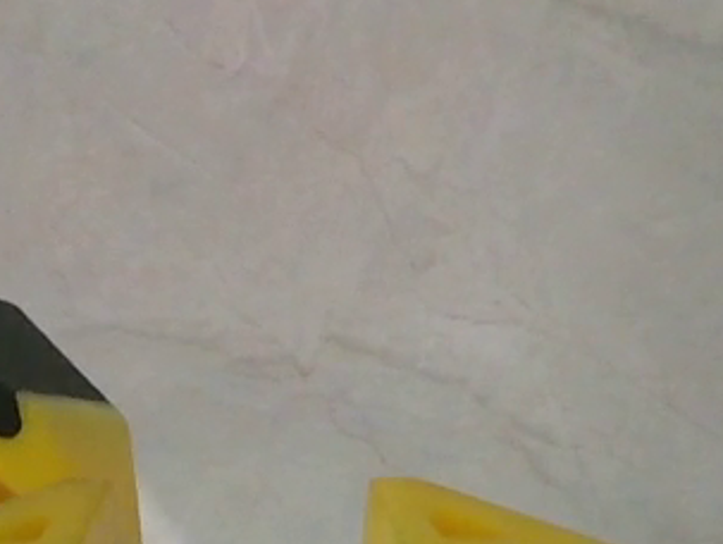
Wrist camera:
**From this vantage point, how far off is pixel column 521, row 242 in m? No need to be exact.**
0.42 m.

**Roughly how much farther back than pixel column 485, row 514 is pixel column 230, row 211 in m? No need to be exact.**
0.37 m.

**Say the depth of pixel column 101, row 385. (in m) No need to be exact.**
0.44 m.

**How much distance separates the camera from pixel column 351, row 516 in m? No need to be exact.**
0.41 m.

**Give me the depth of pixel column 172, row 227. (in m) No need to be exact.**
0.46 m.

